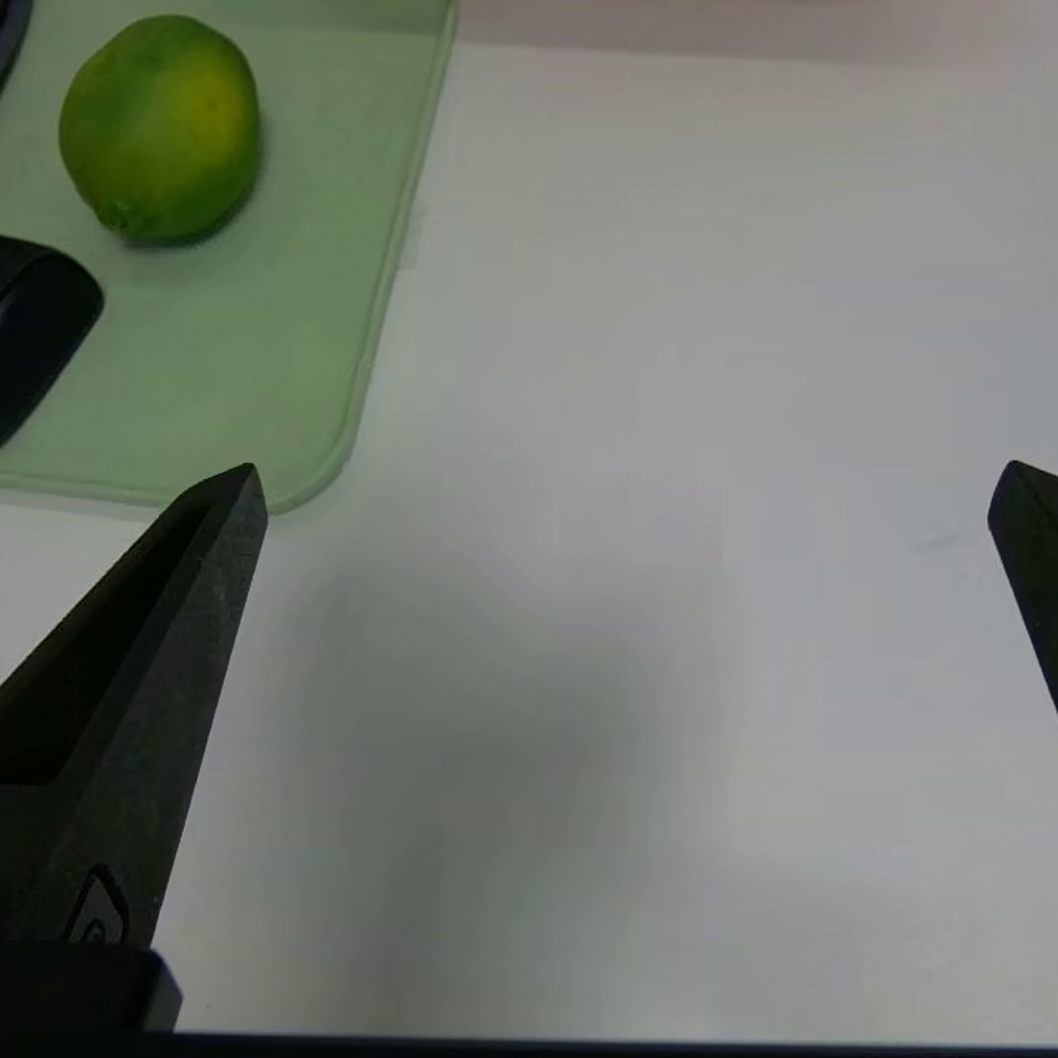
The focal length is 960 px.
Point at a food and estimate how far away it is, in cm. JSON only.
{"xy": [159, 119], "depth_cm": 31.0}
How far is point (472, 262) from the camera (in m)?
0.352
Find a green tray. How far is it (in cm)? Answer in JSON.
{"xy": [218, 372], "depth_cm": 33.9}
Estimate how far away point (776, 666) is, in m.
0.295
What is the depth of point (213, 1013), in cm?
26.8
